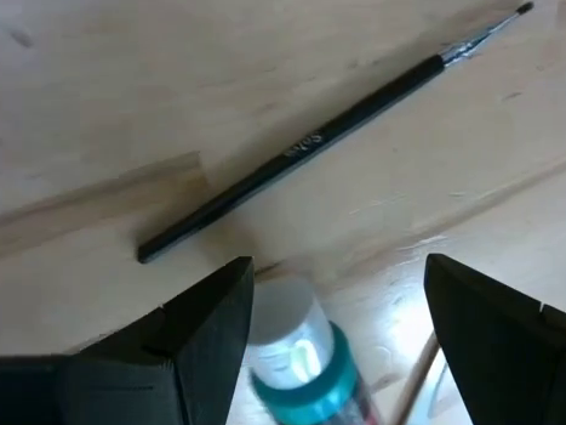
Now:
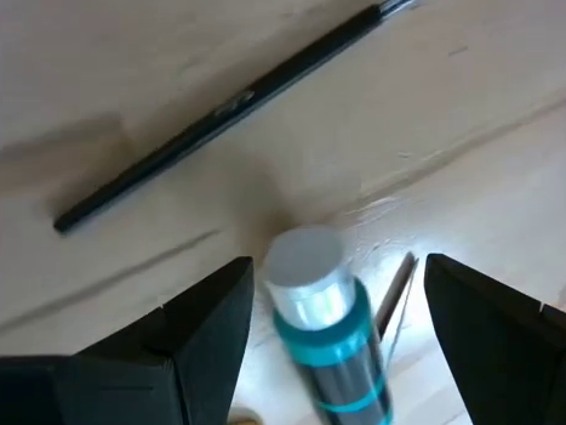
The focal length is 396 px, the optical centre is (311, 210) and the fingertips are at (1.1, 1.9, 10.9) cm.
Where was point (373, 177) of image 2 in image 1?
[425, 216]
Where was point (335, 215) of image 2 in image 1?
[386, 252]
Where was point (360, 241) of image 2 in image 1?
[410, 277]
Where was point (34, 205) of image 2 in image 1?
[121, 235]
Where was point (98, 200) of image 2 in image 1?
[173, 234]
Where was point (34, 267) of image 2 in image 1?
[115, 292]
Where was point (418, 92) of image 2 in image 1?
[473, 135]
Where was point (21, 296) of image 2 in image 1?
[101, 318]
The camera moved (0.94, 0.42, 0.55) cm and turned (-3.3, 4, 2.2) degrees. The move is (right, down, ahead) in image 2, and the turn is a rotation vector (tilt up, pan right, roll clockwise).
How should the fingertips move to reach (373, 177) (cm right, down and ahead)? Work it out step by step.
Match in image 1: (425, 216)
Lens distortion: small
Corrected for the turn = (425, 216) rotated by (3.3, -4, -2.2) degrees = (395, 189)
Shift in x = 395 − 373 = 22 px
Pixels from centre = 395 − 311 = 84 px
Depth = (focal length × move right − pixels from centre × move ahead) ÷ shift = (396 × 0.94 − 84 × 0.55) ÷ 22 = (372.24 − 46.2) ÷ 22 = 326.04 ÷ 22 = 14.8 cm
Right of the camera = (x − centre x) × depth ÷ focal length = (373 − 311) × 14.8 ÷ 396 = 2.3 cm
Down from the camera = (y − centre y) × depth ÷ focal length = (177 − 210) × 14.8 ÷ 396 = -1.2 cm
From the fingertips = (right, down, depth) − fingertips = (2.3, -1.2, 14.8) − (1.1, 1.9, 10.9) = (1.2, -3.1, 3.9) cm
If I closed now, would that point be between the fingertips? no
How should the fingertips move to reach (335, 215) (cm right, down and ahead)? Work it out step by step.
Match in image 1: (386, 252)
Lens distortion: small
Corrected for the turn = (386, 252) rotated by (3.3, -4, -2.2) degrees = (359, 226)
Shift in x = 359 − 335 = 24 px
Pixels from centre = 359 − 311 = 48 px
Depth = (focal length × move right − pixels from centre × move ahead) ÷ shift = (396 × 0.94 − 48 × 0.55) ÷ 24 = (372.24 − 26.4) ÷ 24 = 345.84 ÷ 24 = 14.4 cm
Right of the camera = (x − centre x) × depth ÷ focal length = (335 − 311) × 14.4 ÷ 396 = 0.9 cm
Down from the camera = (y − centre y) × depth ÷ focal length = (215 − 210) × 14.4 ÷ 396 = 0.2 cm
From the fingertips = (right, down, depth) − fingertips = (0.9, 0.2, 14.4) − (1.1, 1.9, 10.9) = (-0.2, -1.7, 3.5) cm
If I closed now, would that point be between the fingertips? no
